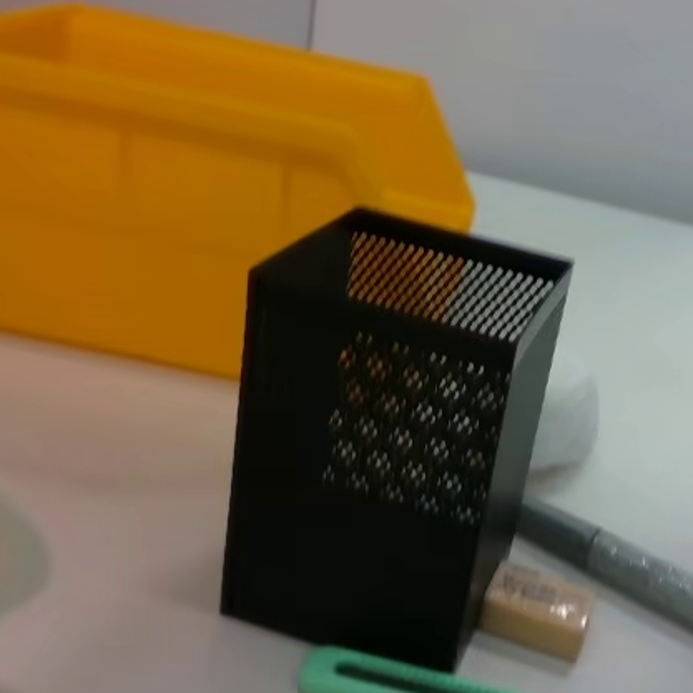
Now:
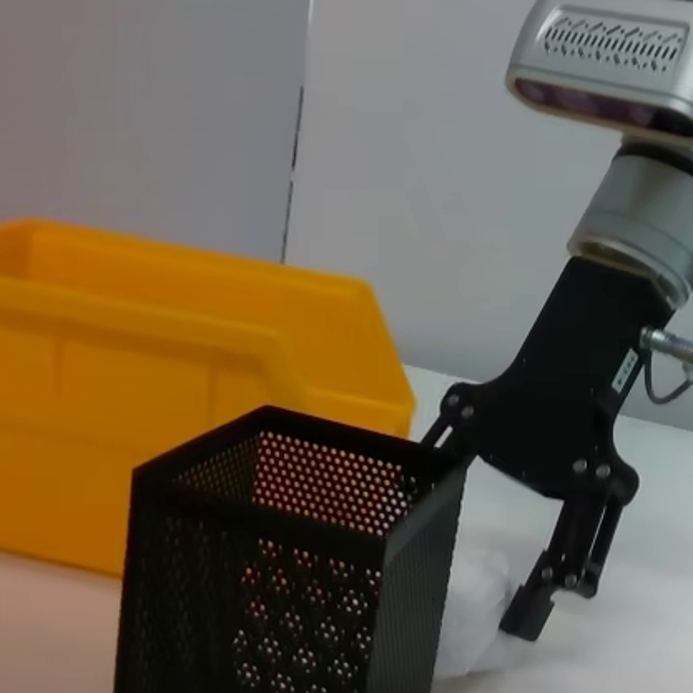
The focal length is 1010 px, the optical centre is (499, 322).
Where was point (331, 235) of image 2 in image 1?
[359, 25]
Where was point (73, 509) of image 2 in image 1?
[148, 306]
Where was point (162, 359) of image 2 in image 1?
[234, 155]
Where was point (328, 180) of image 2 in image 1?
out of view
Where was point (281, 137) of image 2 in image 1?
out of view
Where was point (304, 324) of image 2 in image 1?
[360, 121]
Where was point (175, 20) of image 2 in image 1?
out of view
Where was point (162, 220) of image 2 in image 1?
[189, 6]
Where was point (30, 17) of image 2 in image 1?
out of view
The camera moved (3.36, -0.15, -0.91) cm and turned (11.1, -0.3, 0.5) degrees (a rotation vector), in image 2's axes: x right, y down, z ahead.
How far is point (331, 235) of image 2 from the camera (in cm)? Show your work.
In image 1: (359, 25)
Lens distortion: small
Corrected for the turn = (359, 25) rotated by (-11.1, 0.3, -0.5) degrees = (368, 230)
Disparity in x = 368 - 331 = 37 px
Pixels from centre = 368 - 499 = -131 px
Depth = (focal length * move right - pixels from centre * move ahead) / disparity = (1010 * 3.36 - (-131) * (-0.91)) / 37 = (3393.6 - 119.21) / 37 = 3274.39 / 37 = 88.5 cm
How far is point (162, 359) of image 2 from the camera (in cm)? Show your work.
In image 1: (234, 155)
Lens distortion: small
Corrected for the turn = (234, 155) rotated by (-11.1, 0.3, -0.5) degrees = (242, 355)
Disparity in x = 242 - 162 = 80 px
Pixels from centre = 242 - 499 = -257 px
Depth = (focal length * move right - pixels from centre * move ahead) / disparity = (1010 * 3.36 - (-257) * (-0.91)) / 80 = (3393.6 - 233.87) / 80 = 3159.73 / 80 = 39.5 cm
